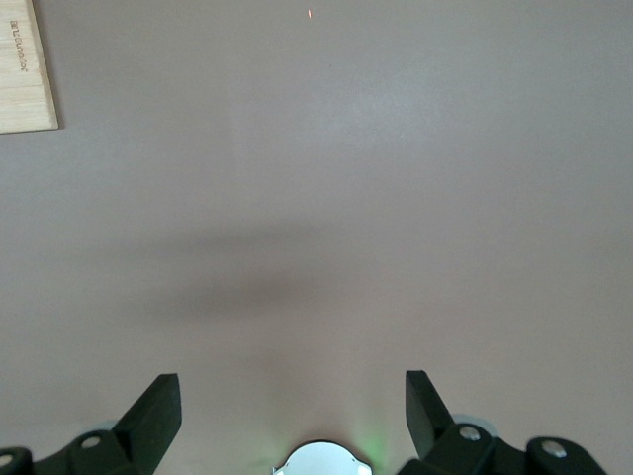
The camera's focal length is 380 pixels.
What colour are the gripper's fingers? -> The gripper's fingers are black.
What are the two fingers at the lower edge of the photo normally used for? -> Gripping and holding objects
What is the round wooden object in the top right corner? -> The wooden object is straight-edged and in the top left corner, and looks like a board.
Work out how far the cutting board at (25, 70) is from the camera's viewpoint. -> 59.2 cm
Using depth, how far is the spot at pixel (359, 126) from the spot at pixel (382, 226)? -> 16.5 cm
